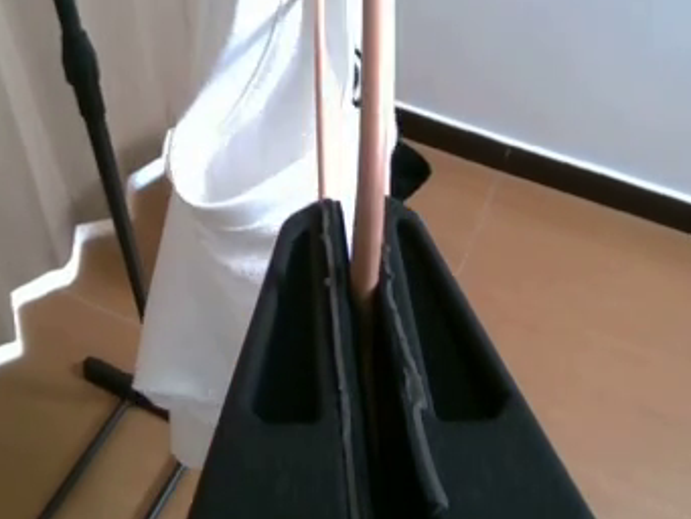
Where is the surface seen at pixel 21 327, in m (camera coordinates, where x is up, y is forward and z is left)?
(-0.140, 1.310, 0.669)

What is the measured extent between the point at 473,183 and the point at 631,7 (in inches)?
22.42

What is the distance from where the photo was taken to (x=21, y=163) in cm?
106.7

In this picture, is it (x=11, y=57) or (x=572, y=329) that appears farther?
(x=572, y=329)

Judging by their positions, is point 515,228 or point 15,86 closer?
point 15,86

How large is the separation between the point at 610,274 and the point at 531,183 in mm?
311

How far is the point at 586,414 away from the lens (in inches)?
51.82

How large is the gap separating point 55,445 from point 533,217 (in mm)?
1173

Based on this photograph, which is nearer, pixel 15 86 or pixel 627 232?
pixel 15 86

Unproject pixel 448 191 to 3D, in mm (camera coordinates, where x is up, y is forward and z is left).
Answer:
(171, 1679, -253)

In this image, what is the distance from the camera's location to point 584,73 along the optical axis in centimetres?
138.8

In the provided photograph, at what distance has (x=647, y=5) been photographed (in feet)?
4.039

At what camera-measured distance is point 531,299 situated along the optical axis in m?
1.486

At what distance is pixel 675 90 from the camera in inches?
52.43

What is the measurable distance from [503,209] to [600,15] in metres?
0.513

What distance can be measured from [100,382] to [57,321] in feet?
0.612

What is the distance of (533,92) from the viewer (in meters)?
1.474

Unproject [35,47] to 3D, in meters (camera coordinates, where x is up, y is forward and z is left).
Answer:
(0.327, 0.978, 0.479)

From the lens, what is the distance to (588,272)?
1534 millimetres

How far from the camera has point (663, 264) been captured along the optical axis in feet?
5.053

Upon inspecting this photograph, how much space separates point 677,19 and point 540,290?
59.9 cm
